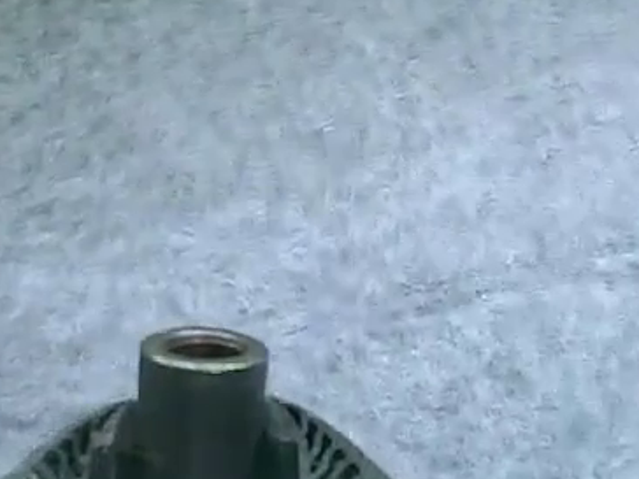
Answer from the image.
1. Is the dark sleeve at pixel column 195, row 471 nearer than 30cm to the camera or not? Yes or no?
Yes
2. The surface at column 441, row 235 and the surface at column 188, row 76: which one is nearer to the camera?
The surface at column 441, row 235
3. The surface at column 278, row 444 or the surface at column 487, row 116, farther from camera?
The surface at column 487, row 116
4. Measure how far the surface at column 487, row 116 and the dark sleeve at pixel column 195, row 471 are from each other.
17.1cm
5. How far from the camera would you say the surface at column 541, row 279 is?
21.8cm
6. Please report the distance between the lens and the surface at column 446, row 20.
27.3cm
